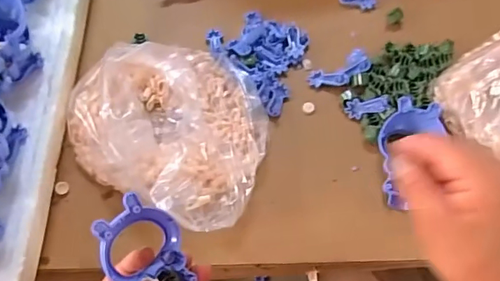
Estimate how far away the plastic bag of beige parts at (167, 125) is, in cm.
44.9
